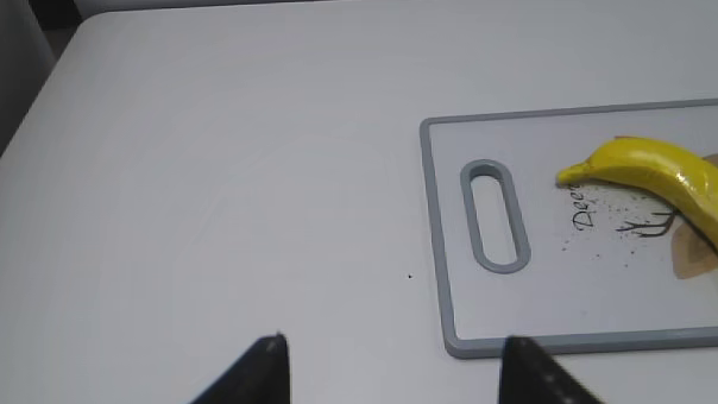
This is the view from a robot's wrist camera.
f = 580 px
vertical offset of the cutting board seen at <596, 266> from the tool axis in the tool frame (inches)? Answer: down: 3.7 inches
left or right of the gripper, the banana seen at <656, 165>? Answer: right
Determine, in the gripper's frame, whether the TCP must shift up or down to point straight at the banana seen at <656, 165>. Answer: down
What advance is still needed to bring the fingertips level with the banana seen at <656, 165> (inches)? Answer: about 12.2 inches
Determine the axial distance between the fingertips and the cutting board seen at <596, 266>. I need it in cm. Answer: about 26.7 centimeters
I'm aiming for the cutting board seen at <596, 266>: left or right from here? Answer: right
